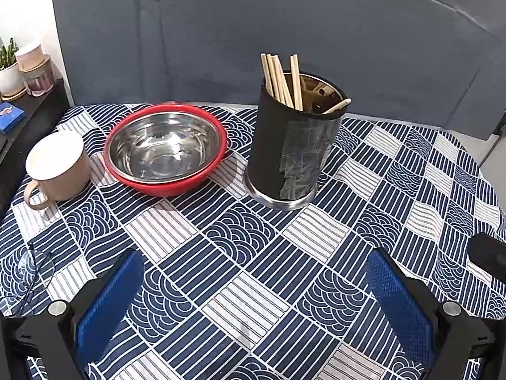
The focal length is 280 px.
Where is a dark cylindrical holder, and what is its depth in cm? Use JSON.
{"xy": [293, 141], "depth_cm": 30.4}
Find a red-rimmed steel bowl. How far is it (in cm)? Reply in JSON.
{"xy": [164, 149], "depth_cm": 41.4}
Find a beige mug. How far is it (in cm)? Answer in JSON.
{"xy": [57, 167], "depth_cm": 30.2}
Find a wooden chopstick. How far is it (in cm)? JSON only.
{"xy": [293, 58], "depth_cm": 33.8}
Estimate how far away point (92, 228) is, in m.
0.319
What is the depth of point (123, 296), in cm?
8.9
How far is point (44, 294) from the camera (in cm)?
24.3
